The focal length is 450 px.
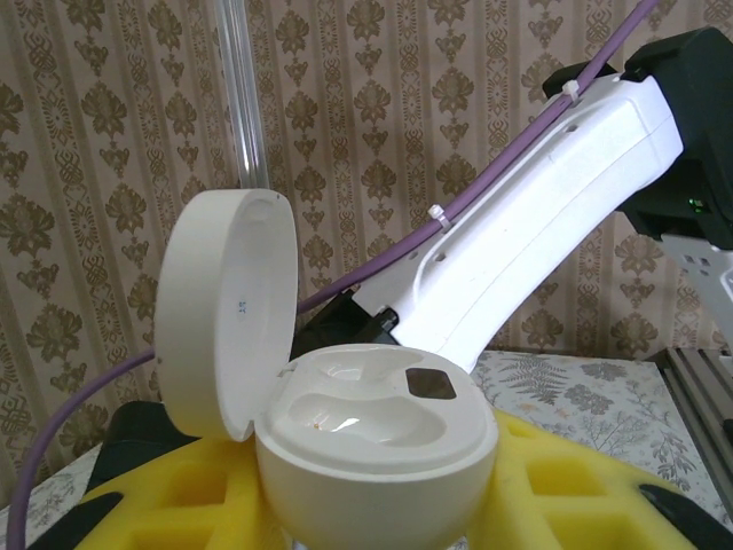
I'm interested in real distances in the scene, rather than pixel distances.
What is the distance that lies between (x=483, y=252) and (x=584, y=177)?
6.6 cm

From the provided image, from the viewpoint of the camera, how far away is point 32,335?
528mm

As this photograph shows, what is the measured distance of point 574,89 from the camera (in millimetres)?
231

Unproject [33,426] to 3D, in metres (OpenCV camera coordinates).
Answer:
(-0.403, 0.181, 0.529)

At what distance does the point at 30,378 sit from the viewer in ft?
1.723

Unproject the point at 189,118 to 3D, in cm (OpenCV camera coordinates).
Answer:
(-30.7, -26.7, 75.2)

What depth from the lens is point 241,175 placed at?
2.874ft

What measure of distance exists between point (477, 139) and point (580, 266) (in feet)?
0.873

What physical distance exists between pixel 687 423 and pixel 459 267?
496 millimetres

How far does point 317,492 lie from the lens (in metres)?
0.058

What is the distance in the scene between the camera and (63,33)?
55.7 cm

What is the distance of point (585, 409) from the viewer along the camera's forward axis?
0.568m

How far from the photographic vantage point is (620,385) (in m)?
0.615

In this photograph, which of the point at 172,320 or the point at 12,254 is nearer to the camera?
the point at 172,320

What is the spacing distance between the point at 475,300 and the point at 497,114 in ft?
1.938

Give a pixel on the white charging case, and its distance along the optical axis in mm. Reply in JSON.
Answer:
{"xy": [378, 458], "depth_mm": 57}

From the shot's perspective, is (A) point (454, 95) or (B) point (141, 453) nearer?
(B) point (141, 453)

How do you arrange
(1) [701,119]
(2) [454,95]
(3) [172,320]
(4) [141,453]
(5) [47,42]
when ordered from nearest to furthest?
(3) [172,320]
(4) [141,453]
(1) [701,119]
(5) [47,42]
(2) [454,95]
